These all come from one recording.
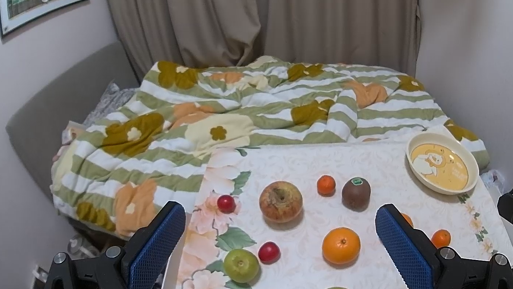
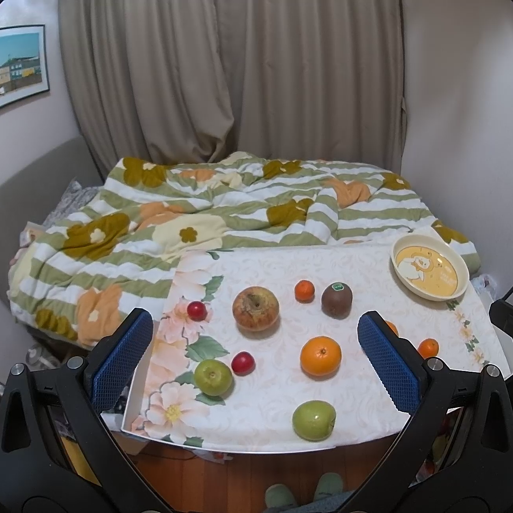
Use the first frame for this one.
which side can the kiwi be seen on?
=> right
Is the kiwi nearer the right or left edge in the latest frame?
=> right
